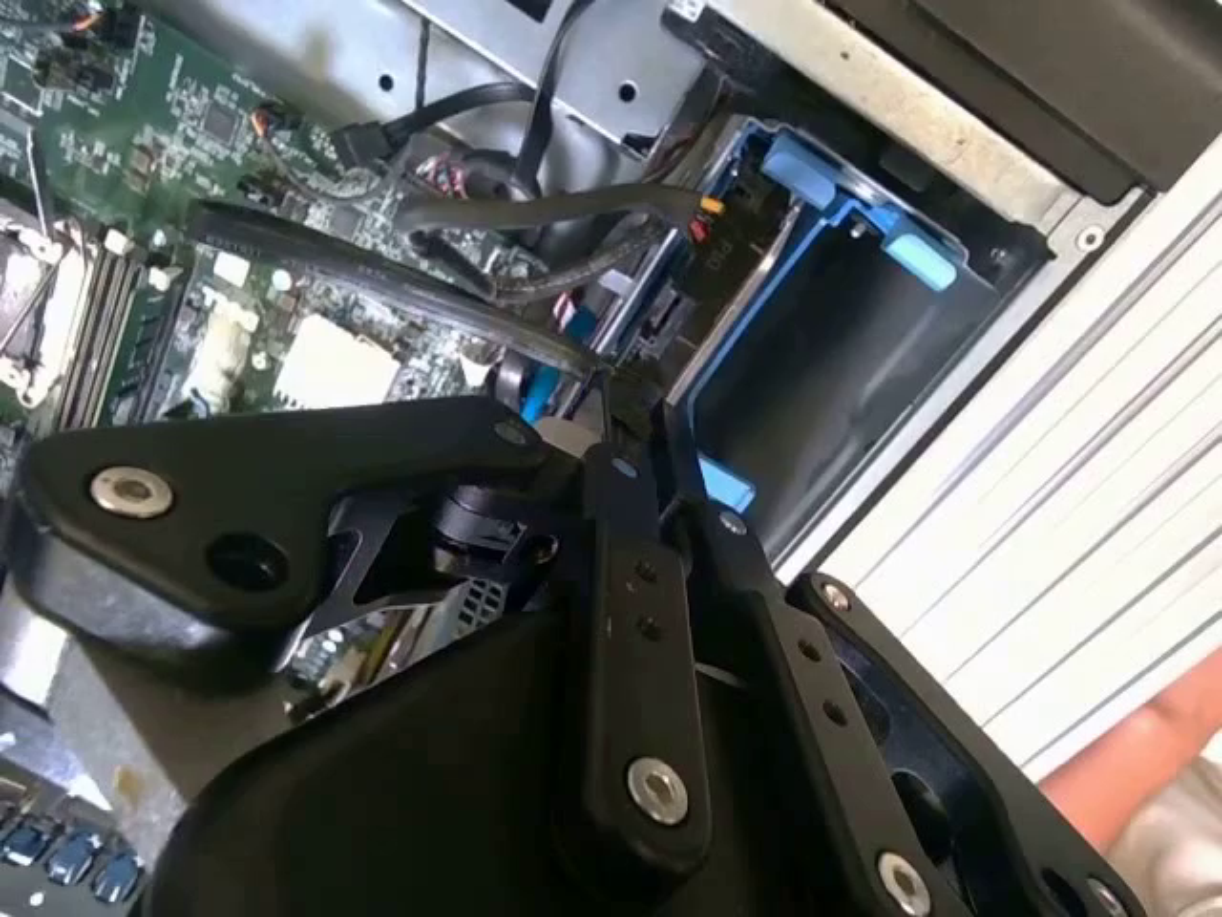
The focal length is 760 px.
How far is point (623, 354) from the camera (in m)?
0.188
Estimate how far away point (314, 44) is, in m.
0.292
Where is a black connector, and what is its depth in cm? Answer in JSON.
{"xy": [363, 144], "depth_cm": 26.8}
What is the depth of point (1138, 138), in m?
0.141
